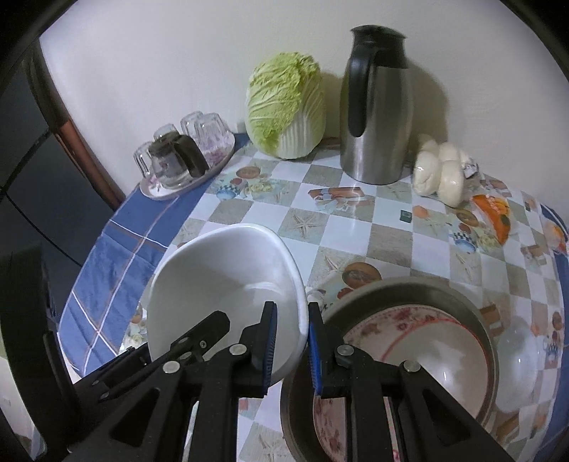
> Measure how much further back the small pot at pixel (181,156) is relative to the napa cabbage at pixel (288,106). In centimeters, please. Leave out the unit.
9.0
> Measure how much further back the spot at pixel (311,250) is relative to the grey metal basin at pixel (402,288). In centimeters, please. Leave out the unit.
10.5
> Measure how much further back the spot at pixel (129,158) is relative to the spot at pixel (204,425). In centimeters, please. Leave out the unit.
72.9
